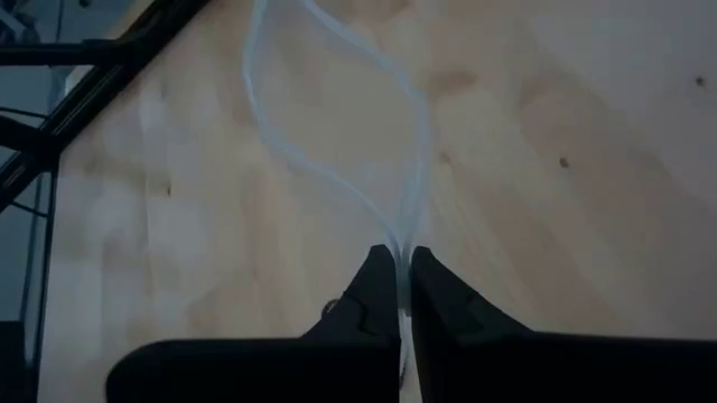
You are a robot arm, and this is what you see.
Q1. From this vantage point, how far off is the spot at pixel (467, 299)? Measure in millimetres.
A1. 70 millimetres

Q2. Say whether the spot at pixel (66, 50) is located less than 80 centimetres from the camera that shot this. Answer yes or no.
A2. yes

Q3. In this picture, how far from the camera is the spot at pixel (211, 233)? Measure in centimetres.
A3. 33.0 centimetres

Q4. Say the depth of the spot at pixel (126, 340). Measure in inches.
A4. 13.6 inches

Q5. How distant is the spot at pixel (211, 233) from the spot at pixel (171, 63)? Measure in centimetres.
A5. 26.9 centimetres

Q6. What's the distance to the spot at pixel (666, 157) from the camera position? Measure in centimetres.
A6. 17.7 centimetres

